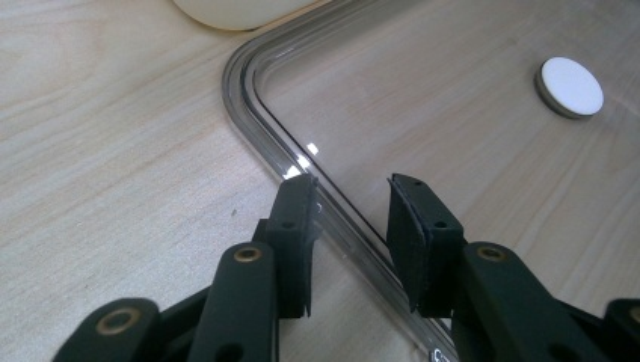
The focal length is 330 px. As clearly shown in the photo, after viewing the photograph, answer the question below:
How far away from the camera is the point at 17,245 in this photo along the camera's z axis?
9.3 centimetres

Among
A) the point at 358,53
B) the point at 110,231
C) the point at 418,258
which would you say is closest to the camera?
the point at 418,258

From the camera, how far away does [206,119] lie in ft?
0.397

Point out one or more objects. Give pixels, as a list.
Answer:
- clear lid [421, 113]

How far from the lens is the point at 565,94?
0.164 metres

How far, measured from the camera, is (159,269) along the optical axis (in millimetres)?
99

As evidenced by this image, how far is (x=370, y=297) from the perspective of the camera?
0.109 m

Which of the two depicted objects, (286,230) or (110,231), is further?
(110,231)

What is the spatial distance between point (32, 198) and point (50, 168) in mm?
10

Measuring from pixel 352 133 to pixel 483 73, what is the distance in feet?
0.279

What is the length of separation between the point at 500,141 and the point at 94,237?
0.164m

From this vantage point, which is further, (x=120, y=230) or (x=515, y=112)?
(x=515, y=112)

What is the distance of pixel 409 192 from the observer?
0.082 metres

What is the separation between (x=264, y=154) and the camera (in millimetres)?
121

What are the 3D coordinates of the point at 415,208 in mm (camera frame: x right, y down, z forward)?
(22, 6, 74)

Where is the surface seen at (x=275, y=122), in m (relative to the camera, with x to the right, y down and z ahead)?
(-0.017, -0.023, 0.127)

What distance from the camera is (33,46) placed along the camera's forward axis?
0.117 meters

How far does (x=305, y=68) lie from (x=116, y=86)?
0.073m
